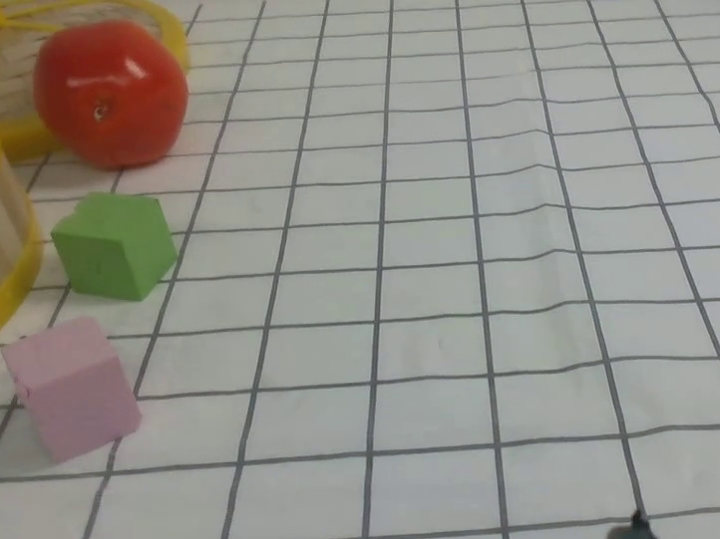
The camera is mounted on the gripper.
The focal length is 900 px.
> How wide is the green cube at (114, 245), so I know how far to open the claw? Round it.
Roughly 5 cm.
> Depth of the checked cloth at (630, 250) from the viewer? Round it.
Roughly 44 cm.
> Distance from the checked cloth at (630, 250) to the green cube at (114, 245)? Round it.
Roughly 24 cm.
